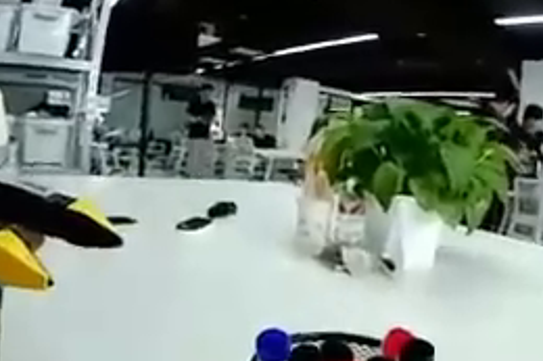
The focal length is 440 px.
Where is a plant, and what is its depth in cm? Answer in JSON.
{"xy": [441, 157], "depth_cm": 66.9}
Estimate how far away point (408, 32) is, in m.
5.020
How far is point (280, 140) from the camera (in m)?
5.576
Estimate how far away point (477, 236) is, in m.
1.225
